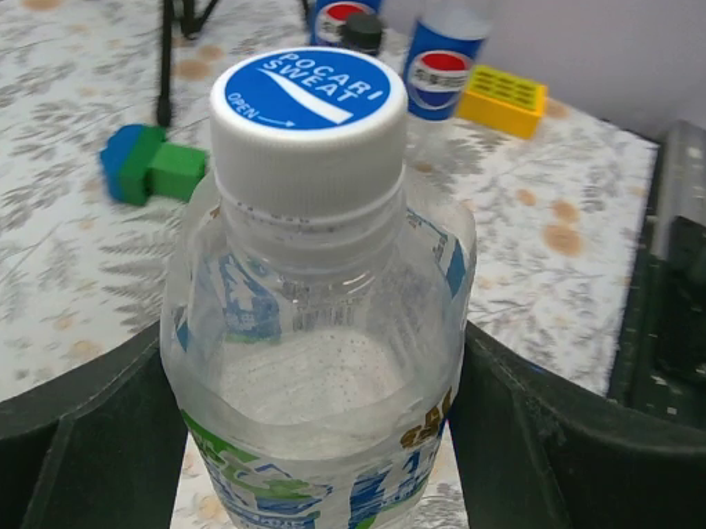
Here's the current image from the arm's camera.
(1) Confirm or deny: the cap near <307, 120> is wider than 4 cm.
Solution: No.
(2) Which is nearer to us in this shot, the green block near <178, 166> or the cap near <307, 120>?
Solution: cap
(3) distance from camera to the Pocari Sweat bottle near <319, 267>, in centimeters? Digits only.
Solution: 8.4
